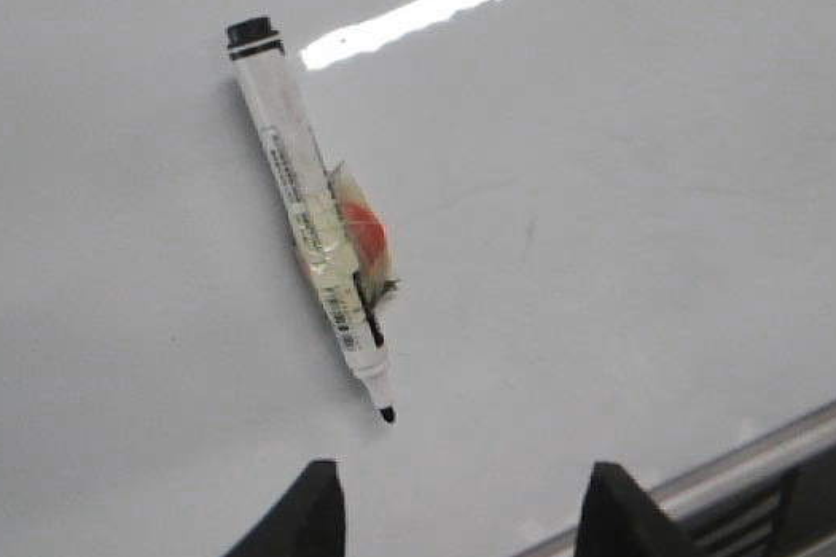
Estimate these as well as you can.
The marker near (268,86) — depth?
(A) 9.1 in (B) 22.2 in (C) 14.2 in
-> (A) 9.1 in
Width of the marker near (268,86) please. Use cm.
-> 1.6 cm
